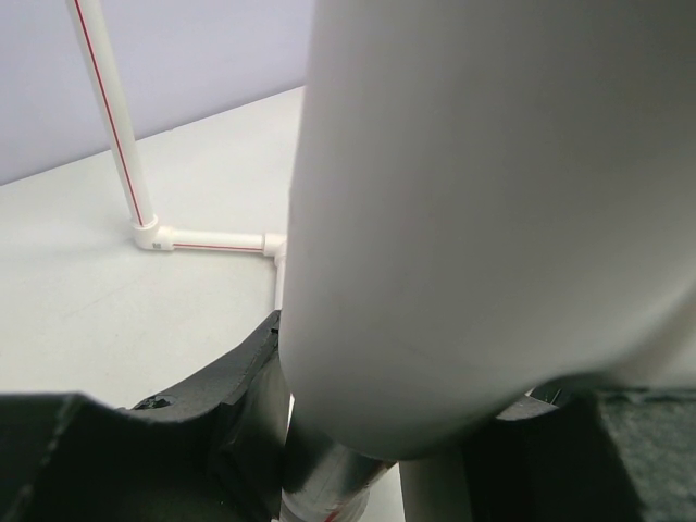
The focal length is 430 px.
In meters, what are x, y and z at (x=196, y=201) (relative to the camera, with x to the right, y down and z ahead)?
(-0.219, -0.094, 0.607)

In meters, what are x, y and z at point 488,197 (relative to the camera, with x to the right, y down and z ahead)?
(0.017, -0.009, 0.052)

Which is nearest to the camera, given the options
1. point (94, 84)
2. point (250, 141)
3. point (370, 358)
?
point (370, 358)

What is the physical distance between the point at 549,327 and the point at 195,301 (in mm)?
504

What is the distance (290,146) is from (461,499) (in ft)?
2.315

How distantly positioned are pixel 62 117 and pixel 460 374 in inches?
27.74

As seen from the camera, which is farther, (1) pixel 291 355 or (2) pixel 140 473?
(1) pixel 291 355

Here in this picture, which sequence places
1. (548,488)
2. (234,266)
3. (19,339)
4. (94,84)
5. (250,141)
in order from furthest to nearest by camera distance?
(250,141)
(234,266)
(19,339)
(94,84)
(548,488)

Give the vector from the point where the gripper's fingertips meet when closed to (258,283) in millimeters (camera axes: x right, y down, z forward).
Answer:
(-116, 3, 397)

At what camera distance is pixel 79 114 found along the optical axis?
0.601 metres

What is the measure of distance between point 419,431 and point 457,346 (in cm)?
2.3

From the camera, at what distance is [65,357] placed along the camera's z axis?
44.4 cm

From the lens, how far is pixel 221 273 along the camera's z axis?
0.545 meters

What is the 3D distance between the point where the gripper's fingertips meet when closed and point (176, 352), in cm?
38.1

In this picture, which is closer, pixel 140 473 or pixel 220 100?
pixel 140 473

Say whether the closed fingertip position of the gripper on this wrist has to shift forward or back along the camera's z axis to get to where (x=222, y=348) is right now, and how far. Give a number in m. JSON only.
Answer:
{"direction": "forward", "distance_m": 0.335}

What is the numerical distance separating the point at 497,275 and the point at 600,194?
1.5 centimetres

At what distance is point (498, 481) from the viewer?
5.3cm

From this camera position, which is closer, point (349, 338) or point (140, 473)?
point (140, 473)

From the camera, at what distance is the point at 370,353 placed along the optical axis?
0.071m

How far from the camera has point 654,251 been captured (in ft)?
0.170

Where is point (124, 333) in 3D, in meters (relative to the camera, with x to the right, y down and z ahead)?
(-0.251, 0.073, 0.472)

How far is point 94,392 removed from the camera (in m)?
0.429

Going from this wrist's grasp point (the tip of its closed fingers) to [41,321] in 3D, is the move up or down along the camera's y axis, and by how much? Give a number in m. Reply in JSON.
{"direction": "down", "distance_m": 0.042}

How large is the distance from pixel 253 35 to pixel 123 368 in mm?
558

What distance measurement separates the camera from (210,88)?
0.709 m

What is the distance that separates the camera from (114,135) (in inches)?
16.37
